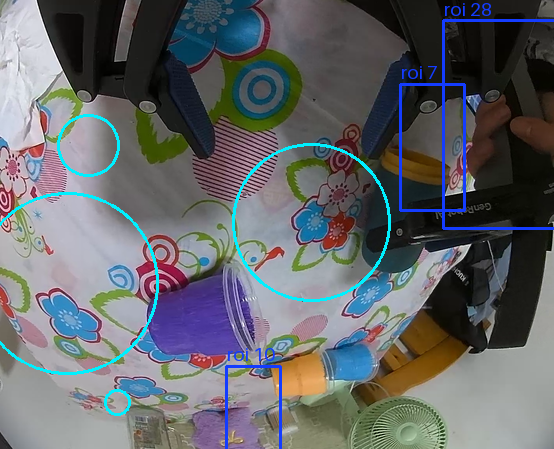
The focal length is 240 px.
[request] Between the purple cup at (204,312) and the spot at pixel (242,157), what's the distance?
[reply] 10.7 centimeters.
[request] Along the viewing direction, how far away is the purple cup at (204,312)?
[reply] 14.6 centimeters.
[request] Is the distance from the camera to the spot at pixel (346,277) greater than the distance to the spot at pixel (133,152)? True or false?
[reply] True.
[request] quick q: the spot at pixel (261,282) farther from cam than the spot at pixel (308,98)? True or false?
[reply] True.
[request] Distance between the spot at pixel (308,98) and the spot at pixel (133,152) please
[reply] 12.3 centimeters.
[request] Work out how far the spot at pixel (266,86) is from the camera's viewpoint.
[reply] 13.7 centimeters.
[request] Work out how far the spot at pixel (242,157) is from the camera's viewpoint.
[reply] 15.7 centimeters.
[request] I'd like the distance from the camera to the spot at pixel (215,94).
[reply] 12.9 centimeters.
